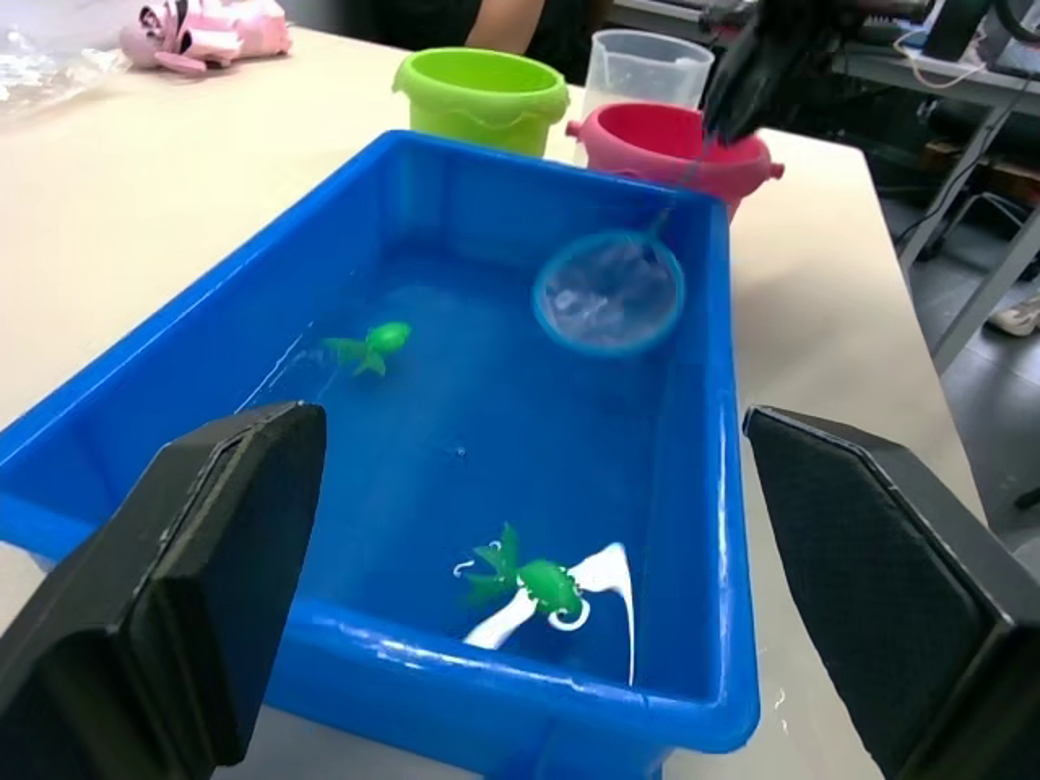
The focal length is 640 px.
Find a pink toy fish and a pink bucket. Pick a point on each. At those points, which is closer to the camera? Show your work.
Pink toy fish: pixel (186, 36), depth ≈ 62.9 cm
Pink bucket: pixel (641, 153), depth ≈ 34.9 cm
Compare the depths: 34.9 < 62.9
Answer: pink bucket
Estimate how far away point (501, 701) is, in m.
0.13
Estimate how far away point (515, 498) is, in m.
0.25
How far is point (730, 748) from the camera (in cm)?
12.8
